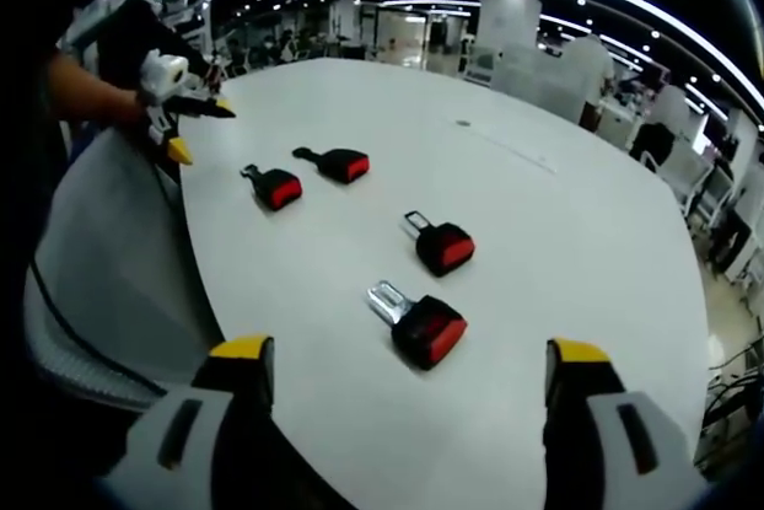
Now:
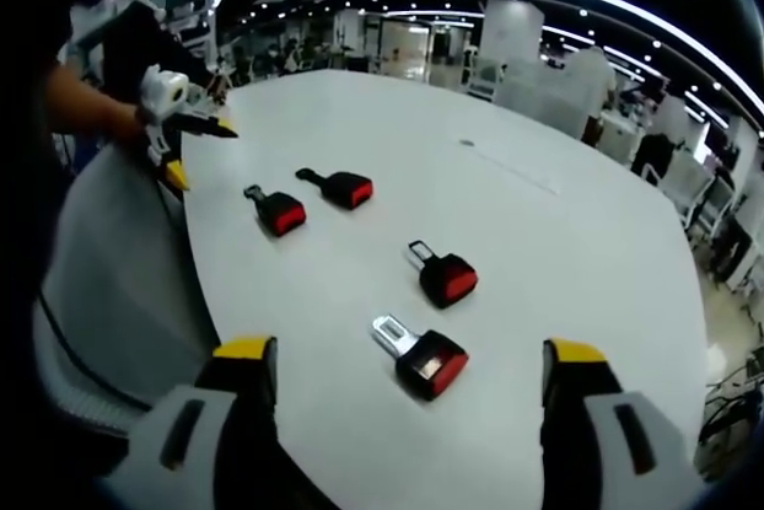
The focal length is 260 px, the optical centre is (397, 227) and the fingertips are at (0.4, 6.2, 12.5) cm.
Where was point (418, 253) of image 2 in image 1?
[414, 223]
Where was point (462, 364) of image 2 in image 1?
[460, 331]
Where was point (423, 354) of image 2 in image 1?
[419, 320]
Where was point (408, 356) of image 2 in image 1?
[404, 322]
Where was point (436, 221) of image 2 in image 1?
[432, 195]
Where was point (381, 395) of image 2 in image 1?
[377, 365]
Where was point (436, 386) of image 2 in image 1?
[434, 354]
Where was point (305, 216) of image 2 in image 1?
[301, 191]
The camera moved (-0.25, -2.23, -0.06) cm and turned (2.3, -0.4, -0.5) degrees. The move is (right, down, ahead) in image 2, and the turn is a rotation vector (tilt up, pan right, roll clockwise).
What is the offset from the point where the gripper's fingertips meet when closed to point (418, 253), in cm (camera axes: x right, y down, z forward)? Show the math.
Same point in image 1: (414, 223)
Lens distortion: small
Without the rotation = (414, 223) rotated by (-2.3, 0.4, 0.5) degrees = (416, 234)
Disparity in y = 234 - 253 = -19 px
Pixels from centre = 234 - 227 = 7 px
Depth = (focal length · move down - pixels from centre · move ahead) / disparity = (260 · (-2.23) - 7 · (-0.06)) / (-19) = (-579.8 - (-0.42)) / (-19) = -579.38 / (-19) = 30.5 cm
Right of the camera = (x - centre x) · depth / focal length = (418 - 397) · 30.5 / 260 = 2.5 cm
Down from the camera = (y - centre y) · depth / focal length = (253 - 227) · 30.5 / 260 = 3.0 cm
Offset = (right, down, depth) - fingertips = (2.5, 3.0, 30.5) - (0.4, 6.2, 12.5) = (2.1, -3.2, 18.0) cm
Between the fingers? no
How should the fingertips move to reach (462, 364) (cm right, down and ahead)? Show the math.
Same point in image 1: (460, 331)
Lens distortion: too large to triangulate
Depth by eye ≈ 18.9 cm
Right of the camera ≈ 5.4 cm
Down from the camera ≈ 11.3 cm
Offset = (right, down, depth) - fingertips = (5.4, 11.3, 18.9) - (0.4, 6.2, 12.5) = (5.0, 5.1, 6.4) cm
Between the fingers? no
